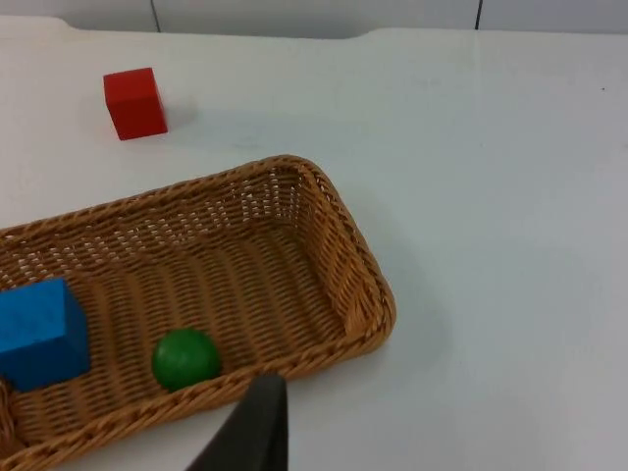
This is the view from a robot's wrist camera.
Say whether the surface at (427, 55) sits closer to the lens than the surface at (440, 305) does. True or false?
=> false
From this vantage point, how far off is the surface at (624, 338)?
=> 446 mm
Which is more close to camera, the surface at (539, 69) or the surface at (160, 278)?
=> the surface at (160, 278)
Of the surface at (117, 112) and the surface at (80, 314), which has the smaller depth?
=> the surface at (80, 314)
